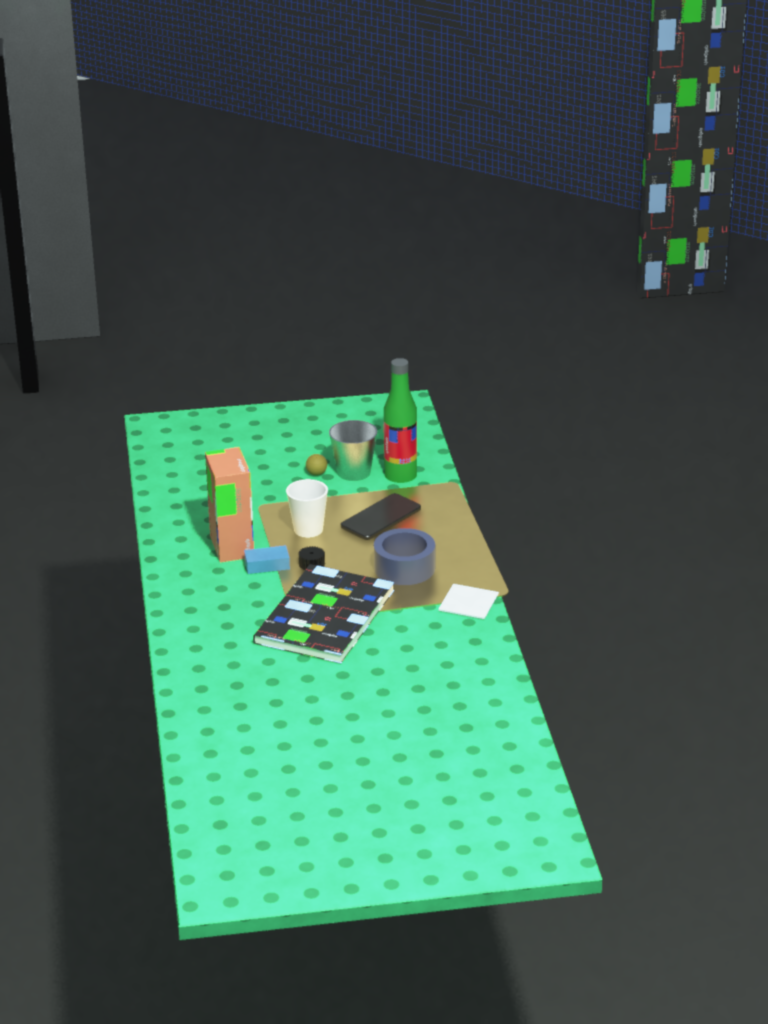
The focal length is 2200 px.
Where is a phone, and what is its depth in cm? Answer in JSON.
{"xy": [380, 516], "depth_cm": 387.9}
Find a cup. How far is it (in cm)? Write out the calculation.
Pixel: (353, 448)
Opposite edges: (353, 420), (353, 480)
Apparent size = 480 − 420 = 60 px
Real size ≈ 11.4 cm
Depth = focal length × real size ÷ apparent size = 2200 × 11.4 ÷ 60 = 418.0 cm
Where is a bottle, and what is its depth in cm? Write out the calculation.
Pixel: (400, 427)
Opposite edges: (384, 420), (416, 420)
Apparent size = 416 − 384 = 32 px
Real size ≈ 5.7 cm
Depth = focal length × real size ÷ apparent size = 2200 × 5.7 ÷ 32 = 391.9 cm
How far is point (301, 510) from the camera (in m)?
3.802
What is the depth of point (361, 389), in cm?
594.6
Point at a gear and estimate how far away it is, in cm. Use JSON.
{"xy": [311, 557], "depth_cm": 373.9}
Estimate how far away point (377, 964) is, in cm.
404.9
